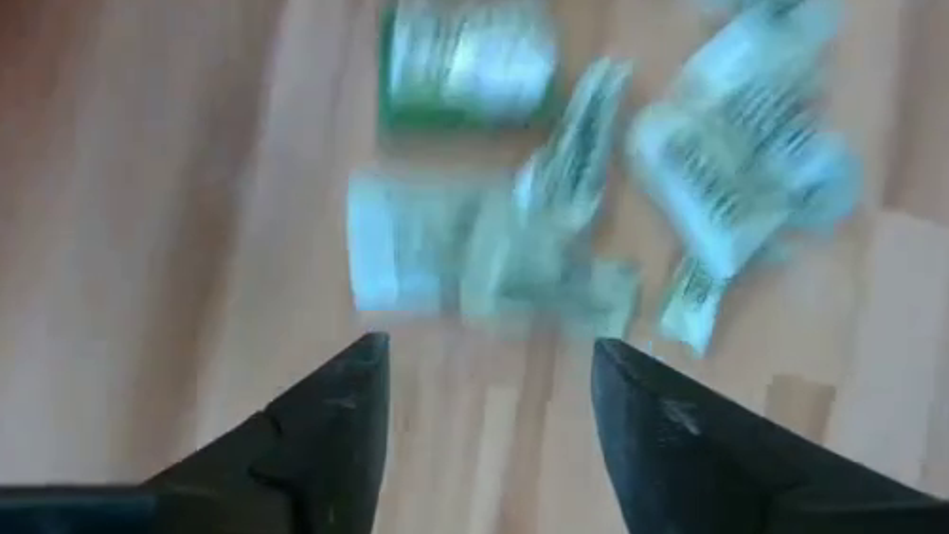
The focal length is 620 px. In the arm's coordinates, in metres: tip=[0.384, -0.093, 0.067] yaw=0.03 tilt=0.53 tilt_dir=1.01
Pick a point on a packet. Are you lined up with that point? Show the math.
Packet: at (563, 173)
Spot straight below the gripper: (405, 351)
Gap right in the picture ≈ 0.047 m
Gap up in the picture ≈ 0.053 m
Picture right, in the arm's axes = (cos(yaw), sin(yaw)) = (cos(0.03), sin(0.03)) = (1.000, 0.030)
Picture up, in the arm's axes = (-sin(yaw), cos(yaw)) = (-0.030, 1.000)
Move = gap right × picture right + gap up × picture up = 0.047 × (1.000, 0.030) + 0.053 × (-0.030, 1.000) = (0.045, 0.054) m
New position = tip + move = (0.384, -0.093) + (0.045, 0.054) = (0.429, -0.039) m
Length of the move = √(0.045² + 0.054²) = 0.070 m
Lined up (within 0.02 m)? 0.070 ≥ 0.02, so no
